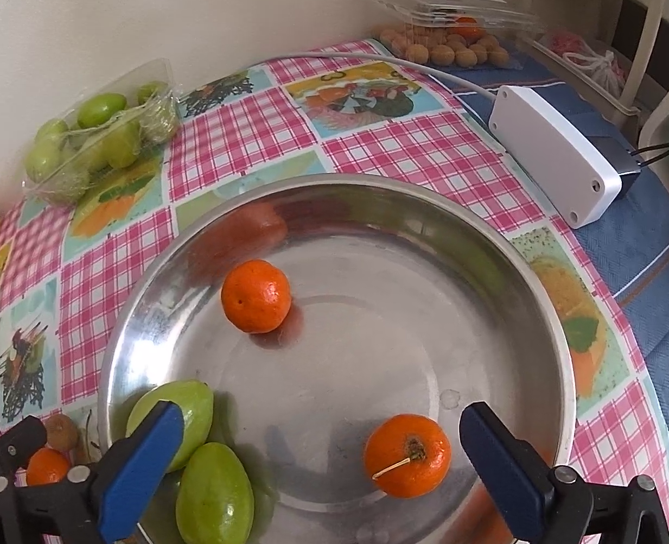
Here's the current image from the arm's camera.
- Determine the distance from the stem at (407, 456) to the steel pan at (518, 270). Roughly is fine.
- About 10 centimetres
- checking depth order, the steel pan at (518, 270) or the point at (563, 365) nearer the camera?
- The point at (563, 365)
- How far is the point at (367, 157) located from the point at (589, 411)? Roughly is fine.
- About 22 centimetres
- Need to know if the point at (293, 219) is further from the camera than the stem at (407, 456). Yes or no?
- Yes
